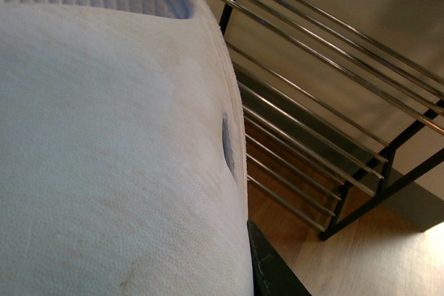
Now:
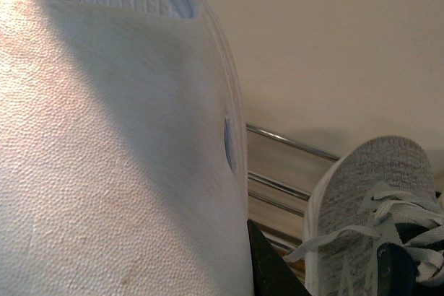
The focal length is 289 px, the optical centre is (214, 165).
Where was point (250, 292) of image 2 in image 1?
on the gripper
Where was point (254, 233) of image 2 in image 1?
on the gripper
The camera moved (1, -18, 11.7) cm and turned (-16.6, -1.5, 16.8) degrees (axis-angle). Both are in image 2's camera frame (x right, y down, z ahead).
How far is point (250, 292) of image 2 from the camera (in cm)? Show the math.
Match in image 1: it moves with the camera, so can't triangulate
Estimated depth ≈ 7.1 cm
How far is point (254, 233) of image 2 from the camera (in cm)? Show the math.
Match in image 1: it moves with the camera, so can't triangulate
Estimated depth ≈ 8.3 cm
